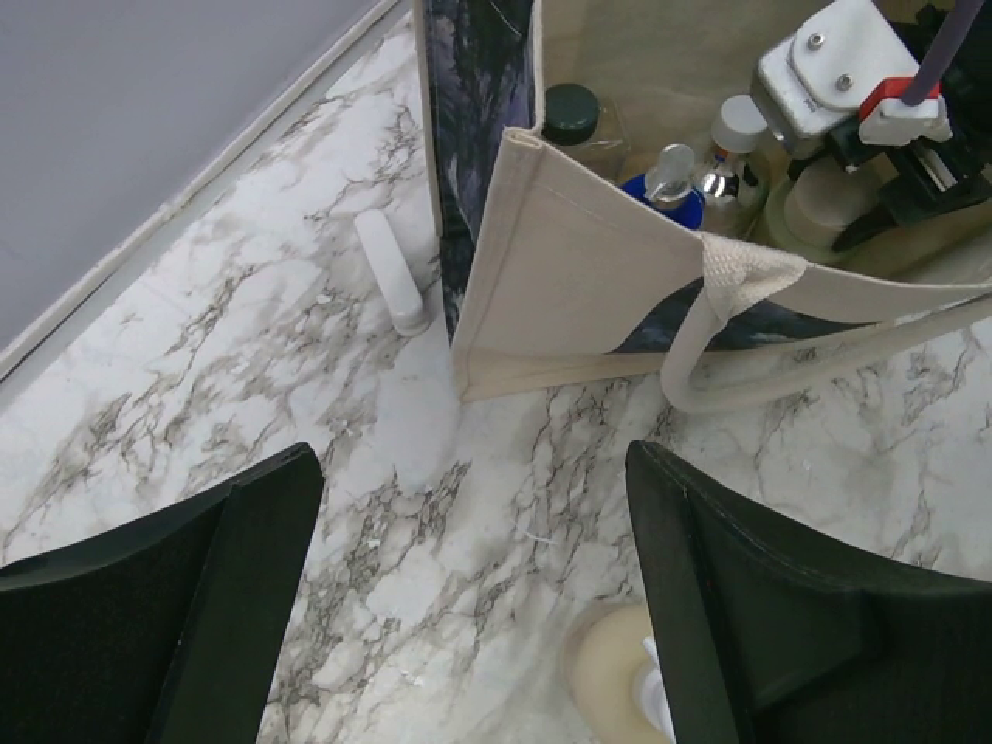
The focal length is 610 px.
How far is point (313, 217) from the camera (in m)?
0.535
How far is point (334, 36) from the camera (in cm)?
60.2
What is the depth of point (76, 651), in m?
0.064
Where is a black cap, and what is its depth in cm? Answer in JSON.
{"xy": [569, 104], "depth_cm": 35.1}
